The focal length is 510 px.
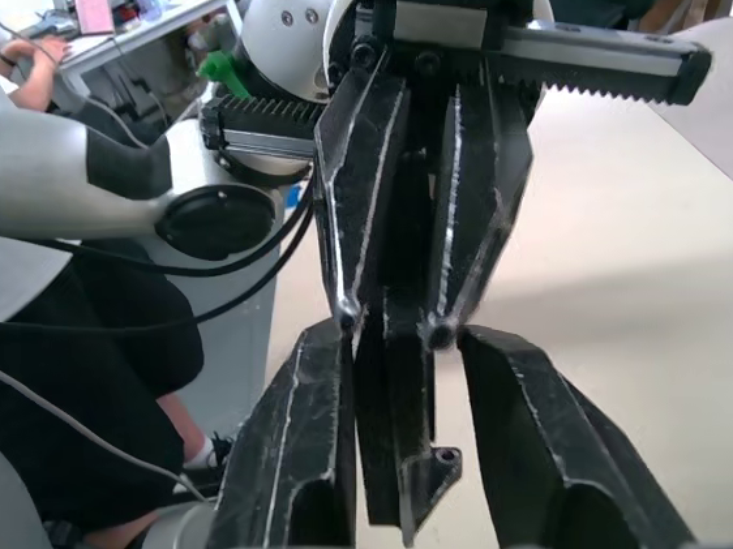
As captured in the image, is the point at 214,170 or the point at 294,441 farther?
the point at 214,170

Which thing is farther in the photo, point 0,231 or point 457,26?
point 0,231

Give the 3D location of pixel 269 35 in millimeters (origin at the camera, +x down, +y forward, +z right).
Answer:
(-90, 193, -37)

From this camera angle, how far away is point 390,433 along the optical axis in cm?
8.7

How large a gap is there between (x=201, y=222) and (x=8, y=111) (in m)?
0.105

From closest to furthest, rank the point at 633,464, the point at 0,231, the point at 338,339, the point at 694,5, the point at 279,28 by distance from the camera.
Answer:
the point at 633,464 < the point at 338,339 < the point at 279,28 < the point at 0,231 < the point at 694,5

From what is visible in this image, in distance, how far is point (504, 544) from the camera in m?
0.077

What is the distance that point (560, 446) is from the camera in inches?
2.44

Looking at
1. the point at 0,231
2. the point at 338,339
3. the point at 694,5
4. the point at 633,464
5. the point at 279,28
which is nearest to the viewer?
the point at 633,464

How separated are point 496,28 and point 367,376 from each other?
7.2 cm

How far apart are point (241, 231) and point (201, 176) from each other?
0.039m

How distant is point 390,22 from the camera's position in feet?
0.340

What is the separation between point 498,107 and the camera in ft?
0.327

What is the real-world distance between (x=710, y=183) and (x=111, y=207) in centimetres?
44.0

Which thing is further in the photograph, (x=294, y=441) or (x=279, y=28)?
(x=279, y=28)

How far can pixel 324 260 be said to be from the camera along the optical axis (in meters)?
0.082

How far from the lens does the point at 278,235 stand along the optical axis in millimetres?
293

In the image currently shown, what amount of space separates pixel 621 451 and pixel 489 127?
60mm

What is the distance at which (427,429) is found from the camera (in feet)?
0.280

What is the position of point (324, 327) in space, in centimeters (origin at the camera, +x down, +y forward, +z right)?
(0.9, 8.8, -0.7)

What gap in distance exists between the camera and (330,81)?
120 millimetres

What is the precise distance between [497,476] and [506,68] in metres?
0.078

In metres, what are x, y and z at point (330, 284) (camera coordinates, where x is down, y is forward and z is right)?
(0.002, 0.076, -0.005)
